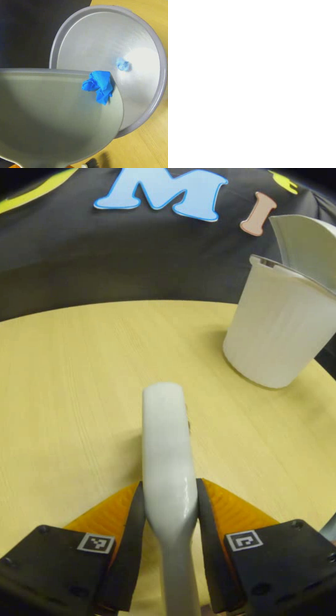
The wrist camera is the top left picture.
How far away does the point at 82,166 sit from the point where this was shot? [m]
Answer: 0.50 m
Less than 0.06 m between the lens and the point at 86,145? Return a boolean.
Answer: false
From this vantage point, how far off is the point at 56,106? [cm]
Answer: 16 cm
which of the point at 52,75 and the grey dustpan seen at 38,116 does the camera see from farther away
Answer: the point at 52,75
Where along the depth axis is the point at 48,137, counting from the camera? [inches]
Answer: 5 in
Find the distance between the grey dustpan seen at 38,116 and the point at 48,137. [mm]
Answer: 31 mm
